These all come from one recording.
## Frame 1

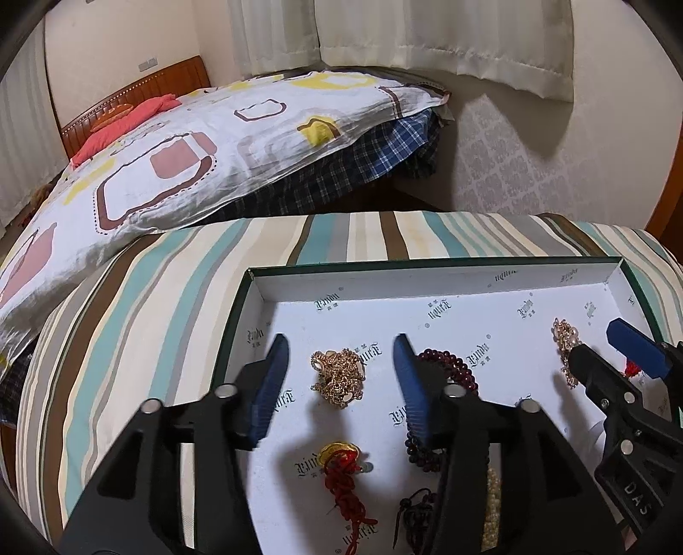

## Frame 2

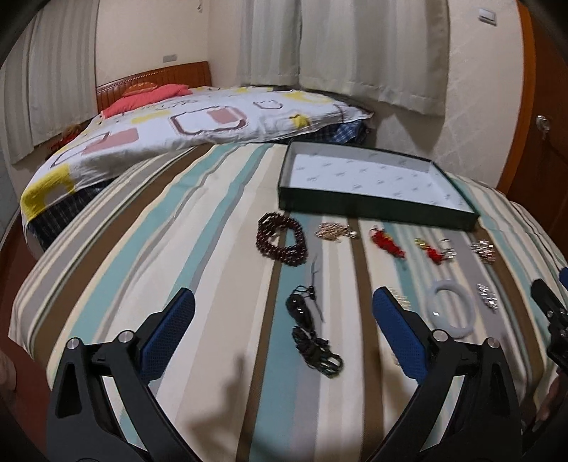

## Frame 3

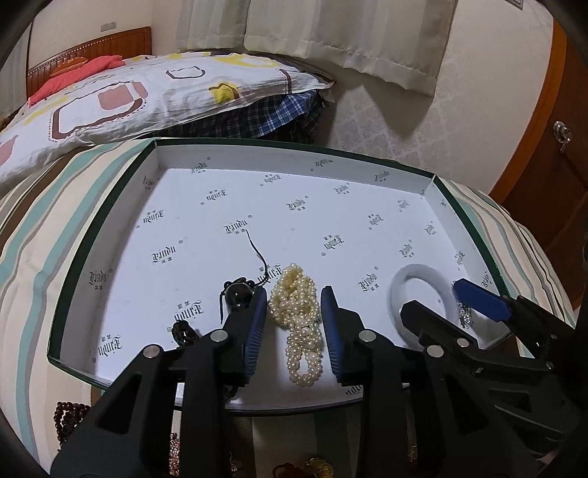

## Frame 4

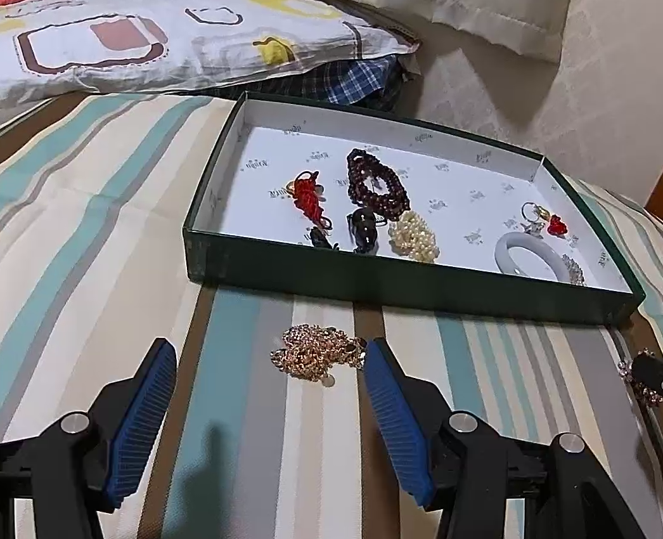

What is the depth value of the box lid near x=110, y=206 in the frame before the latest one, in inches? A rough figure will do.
5 inches.
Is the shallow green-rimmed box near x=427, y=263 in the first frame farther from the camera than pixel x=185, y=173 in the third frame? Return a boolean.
False
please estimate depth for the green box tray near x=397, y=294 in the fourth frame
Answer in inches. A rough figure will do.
8 inches.
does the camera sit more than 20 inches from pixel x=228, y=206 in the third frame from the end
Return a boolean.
False
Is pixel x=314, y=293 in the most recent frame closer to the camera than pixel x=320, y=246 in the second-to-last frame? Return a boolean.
False
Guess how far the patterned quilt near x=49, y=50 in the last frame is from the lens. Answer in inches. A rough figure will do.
16 inches.
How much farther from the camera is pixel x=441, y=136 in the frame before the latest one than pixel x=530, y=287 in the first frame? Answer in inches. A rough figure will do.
17 inches.
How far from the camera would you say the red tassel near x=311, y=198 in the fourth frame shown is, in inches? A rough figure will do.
10 inches.
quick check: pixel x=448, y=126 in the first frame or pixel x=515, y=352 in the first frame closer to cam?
Pixel x=515, y=352 in the first frame.
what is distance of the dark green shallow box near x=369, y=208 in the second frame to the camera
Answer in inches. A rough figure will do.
11 inches.
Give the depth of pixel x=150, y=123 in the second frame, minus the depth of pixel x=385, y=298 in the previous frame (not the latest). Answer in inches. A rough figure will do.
17 inches.
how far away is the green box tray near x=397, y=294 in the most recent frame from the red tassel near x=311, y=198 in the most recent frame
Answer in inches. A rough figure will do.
4 inches.
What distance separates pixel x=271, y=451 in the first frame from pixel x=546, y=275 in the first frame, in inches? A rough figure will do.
9 inches.
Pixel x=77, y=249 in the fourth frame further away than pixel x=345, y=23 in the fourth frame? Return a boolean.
False
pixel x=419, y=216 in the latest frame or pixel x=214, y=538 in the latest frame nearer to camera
Pixel x=214, y=538 in the latest frame.
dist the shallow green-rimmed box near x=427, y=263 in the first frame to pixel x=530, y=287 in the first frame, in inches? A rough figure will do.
4 inches.
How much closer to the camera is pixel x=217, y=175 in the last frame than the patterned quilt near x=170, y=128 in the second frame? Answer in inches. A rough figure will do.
12 inches.
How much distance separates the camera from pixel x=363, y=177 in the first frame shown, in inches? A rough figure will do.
24 inches.
